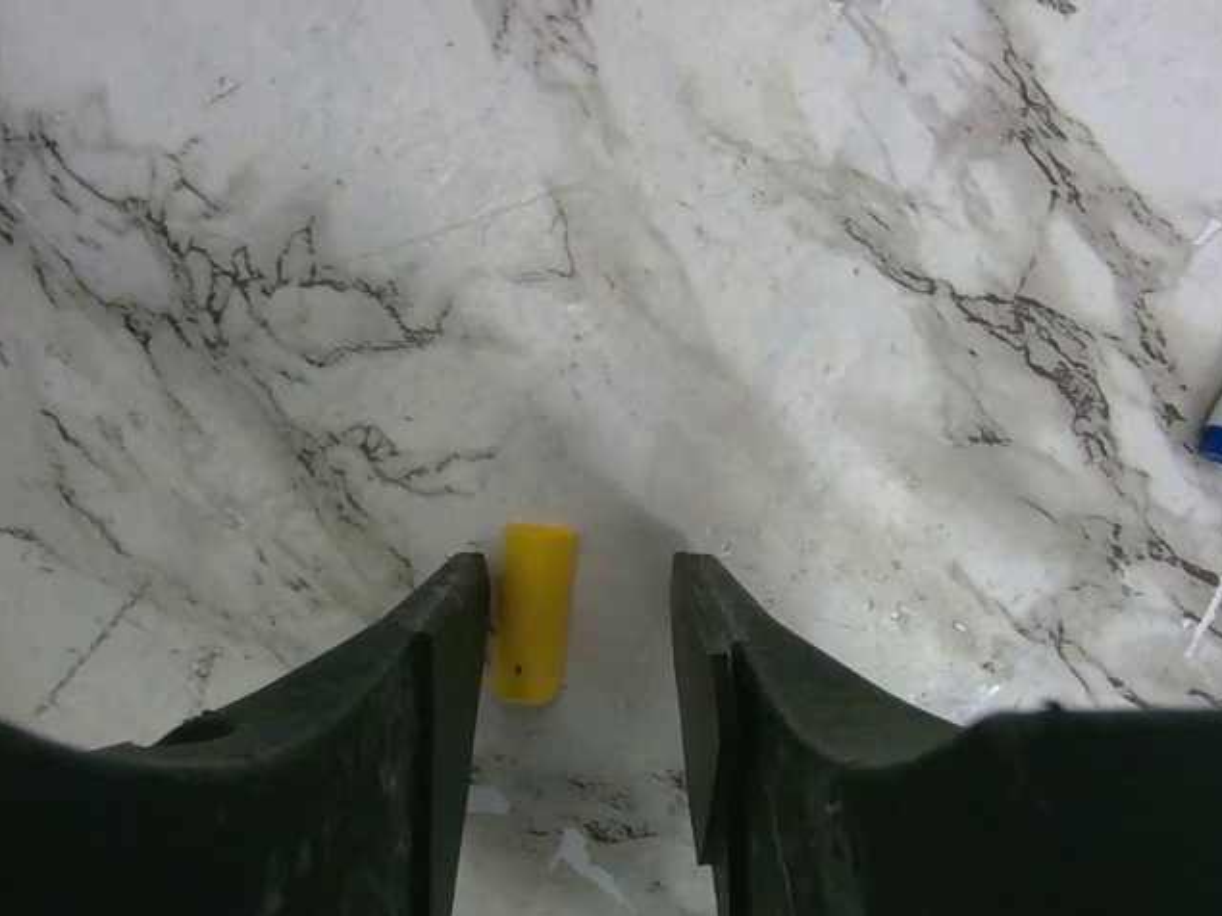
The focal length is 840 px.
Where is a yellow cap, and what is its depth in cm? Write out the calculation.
Position in the image: (534, 612)
Edge pixels: (523, 705), (541, 525)
Apparent size = √((541 − 523)² + (705 − 525)²) = 181 px
Physical size ≈ 3.3 cm
Distance = focal length × physical size ÷ apparent size = 840 × 3.3 ÷ 181 = 15.3 cm
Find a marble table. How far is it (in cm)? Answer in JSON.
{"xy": [183, 289], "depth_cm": 14.8}
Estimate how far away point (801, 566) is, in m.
0.16
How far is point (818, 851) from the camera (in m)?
0.06
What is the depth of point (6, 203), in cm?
14.5
